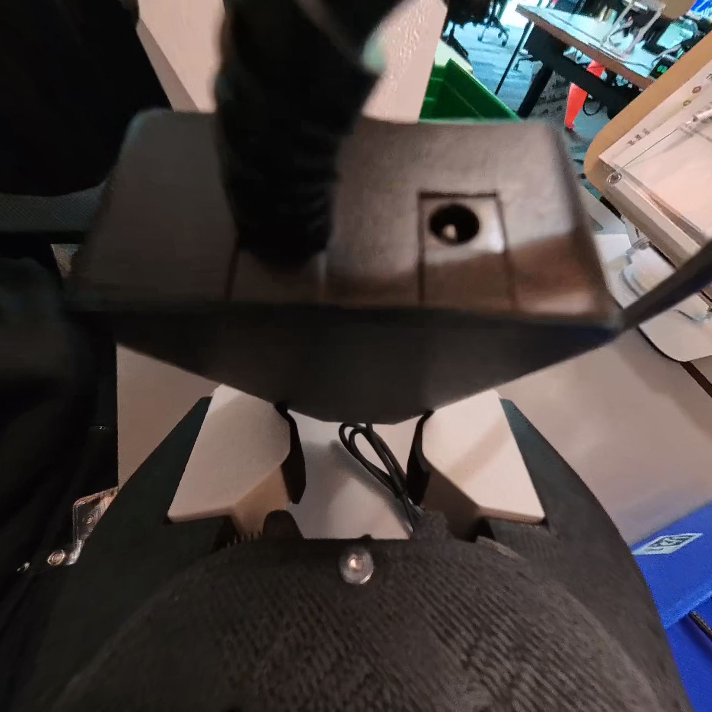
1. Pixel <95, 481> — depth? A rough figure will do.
About 23cm.
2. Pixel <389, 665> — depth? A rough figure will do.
About 4cm.
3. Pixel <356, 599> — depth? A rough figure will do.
About 5cm.
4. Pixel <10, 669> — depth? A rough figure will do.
About 18cm.
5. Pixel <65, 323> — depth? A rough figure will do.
About 26cm.
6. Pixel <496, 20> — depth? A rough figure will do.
About 394cm.
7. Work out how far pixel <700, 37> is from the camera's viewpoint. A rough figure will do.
About 131cm.
